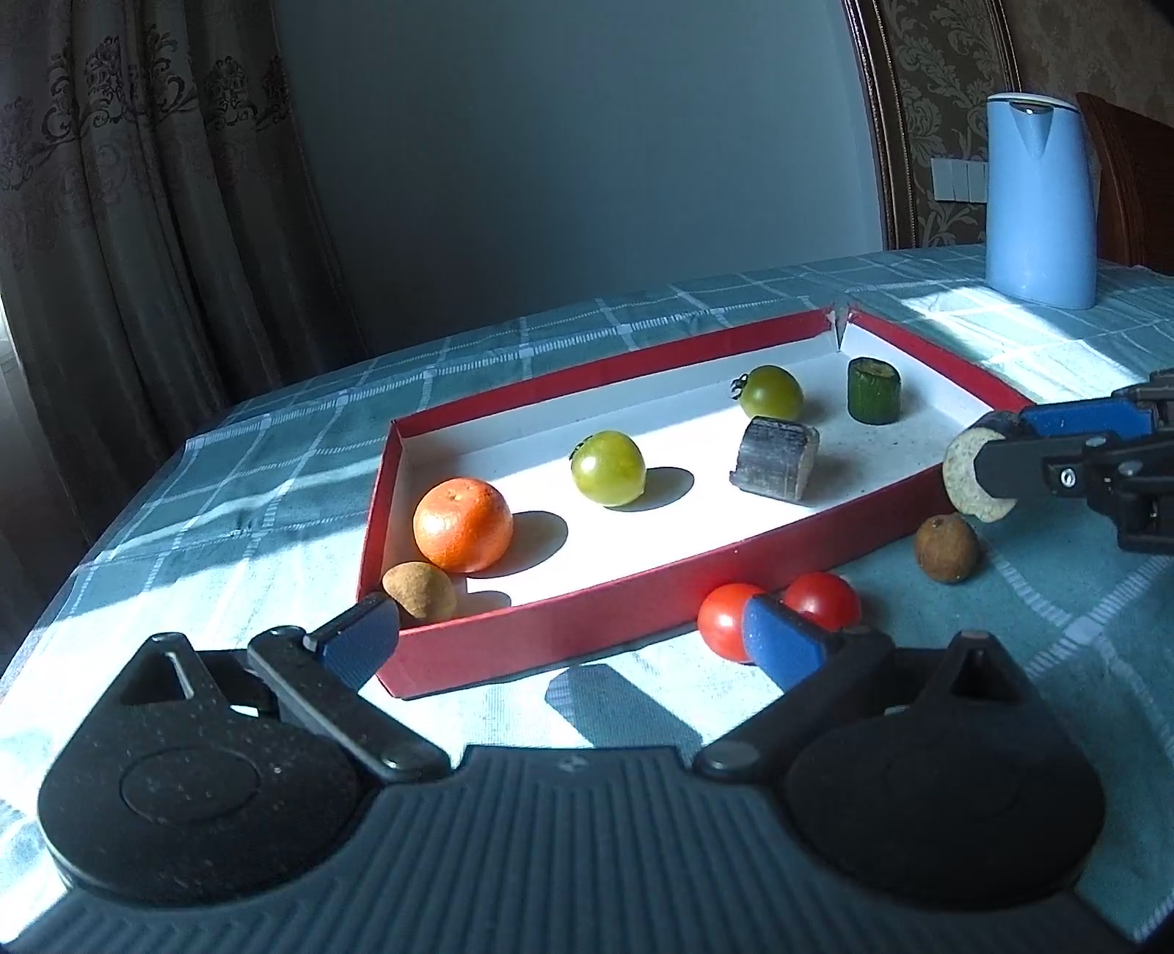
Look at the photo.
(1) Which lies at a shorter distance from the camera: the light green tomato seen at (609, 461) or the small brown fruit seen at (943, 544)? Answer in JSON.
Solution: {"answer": "small brown fruit"}
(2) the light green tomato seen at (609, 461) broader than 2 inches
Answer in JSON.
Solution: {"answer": false}
